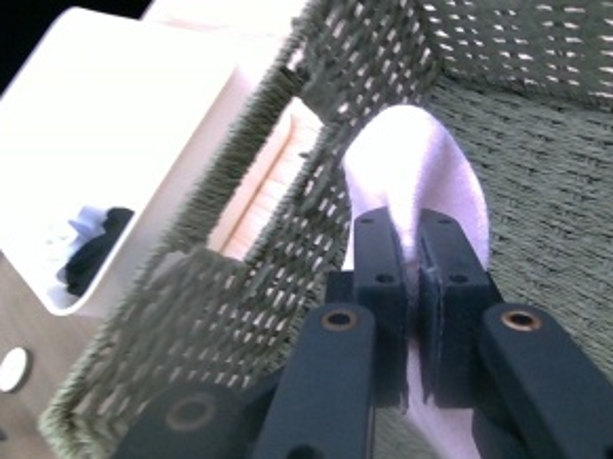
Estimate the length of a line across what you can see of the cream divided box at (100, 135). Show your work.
Physical size ≈ 19.7 cm
Edge pixels: (15, 263), (172, 28)
Size in pixels = √((172 - 15)² + (263 - 28)²) = 283 px
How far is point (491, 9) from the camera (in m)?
0.224
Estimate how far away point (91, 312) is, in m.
0.269
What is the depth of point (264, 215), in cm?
32.3
